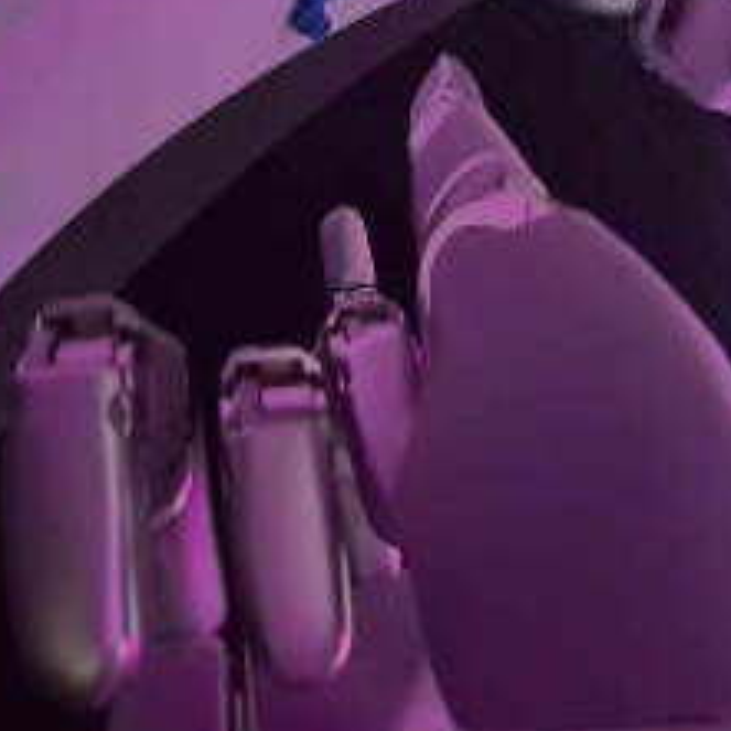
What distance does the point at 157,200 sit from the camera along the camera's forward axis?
0.287m

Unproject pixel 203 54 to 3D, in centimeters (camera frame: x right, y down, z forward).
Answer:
(-9.0, -12.5, 20.6)

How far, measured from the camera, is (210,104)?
246 millimetres

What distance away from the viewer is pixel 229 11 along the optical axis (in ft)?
0.649

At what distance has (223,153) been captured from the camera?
0.323 metres

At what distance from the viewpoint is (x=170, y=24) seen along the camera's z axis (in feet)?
0.559

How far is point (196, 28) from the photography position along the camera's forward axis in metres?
0.187

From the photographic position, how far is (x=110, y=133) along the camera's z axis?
0.190 meters

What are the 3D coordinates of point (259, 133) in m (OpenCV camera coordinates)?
(-0.093, -0.150, 0.350)

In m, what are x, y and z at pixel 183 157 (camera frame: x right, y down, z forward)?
(-0.127, -0.108, 0.282)

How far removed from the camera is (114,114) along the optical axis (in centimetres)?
18.2

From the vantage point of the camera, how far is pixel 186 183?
0.309 m
